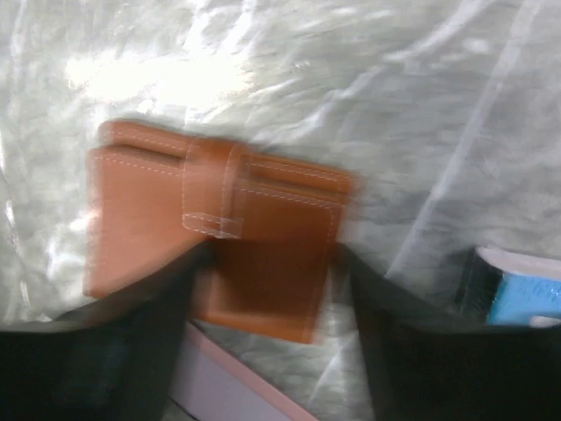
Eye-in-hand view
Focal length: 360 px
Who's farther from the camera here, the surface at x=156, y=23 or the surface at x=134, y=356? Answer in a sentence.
Out of the surface at x=156, y=23 and the surface at x=134, y=356, the one further from the camera is the surface at x=156, y=23.
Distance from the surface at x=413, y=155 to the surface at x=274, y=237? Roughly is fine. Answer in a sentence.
Measured in 3D, the distance from the surface at x=274, y=237 to the surface at x=413, y=155 is 7 cm.
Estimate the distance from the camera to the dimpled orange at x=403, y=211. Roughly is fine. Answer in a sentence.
I can't answer that: there isn't a dimpled orange in the photo.
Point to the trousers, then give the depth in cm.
I can't see the trousers here.
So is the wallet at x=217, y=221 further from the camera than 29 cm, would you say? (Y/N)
N
